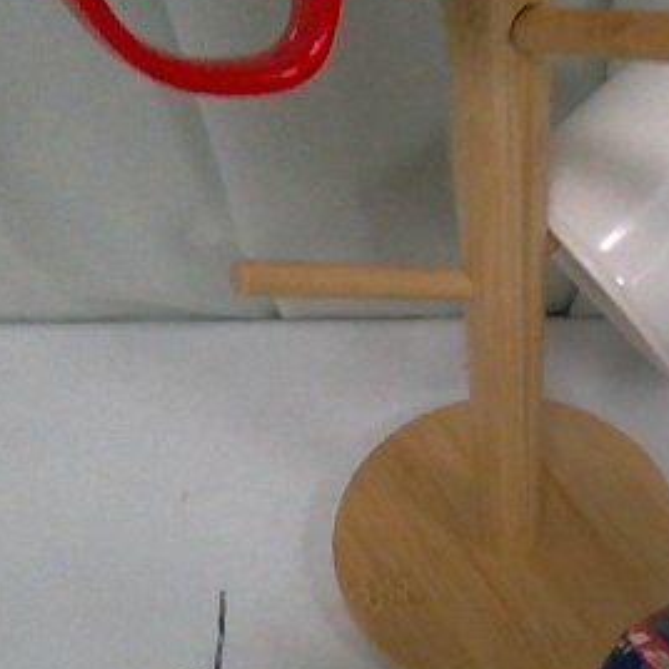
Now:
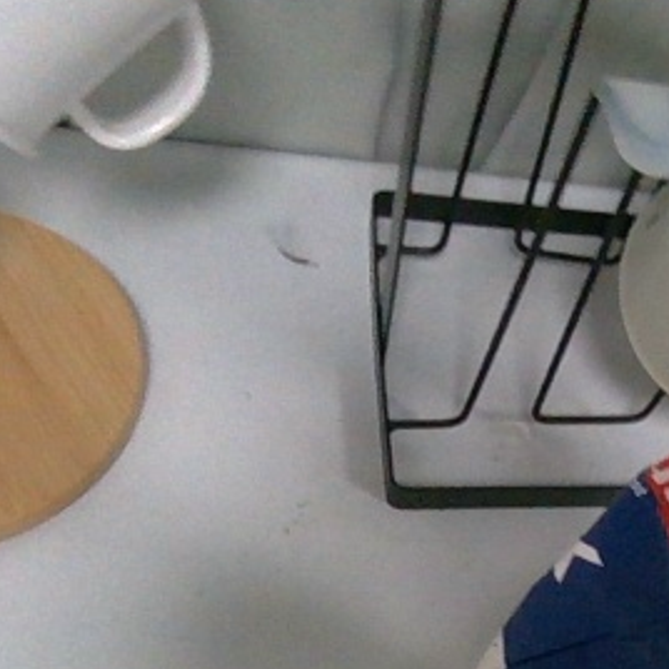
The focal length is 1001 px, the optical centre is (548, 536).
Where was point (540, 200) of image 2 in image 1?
out of view
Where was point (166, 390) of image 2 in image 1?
out of view
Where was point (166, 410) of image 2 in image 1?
out of view
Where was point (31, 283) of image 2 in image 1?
[582, 460]
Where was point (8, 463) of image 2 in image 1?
[596, 618]
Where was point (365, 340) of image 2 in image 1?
out of view
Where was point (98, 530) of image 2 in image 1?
out of view
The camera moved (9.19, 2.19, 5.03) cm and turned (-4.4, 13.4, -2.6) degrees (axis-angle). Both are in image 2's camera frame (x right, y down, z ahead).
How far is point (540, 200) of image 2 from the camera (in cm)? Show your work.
Same point in image 1: out of view, so can't triangulate
Depth by eye ≈ 38.5 cm
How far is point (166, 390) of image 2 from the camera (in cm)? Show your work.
Same point in image 1: out of view, so can't triangulate
Depth by eye ≈ 32.4 cm
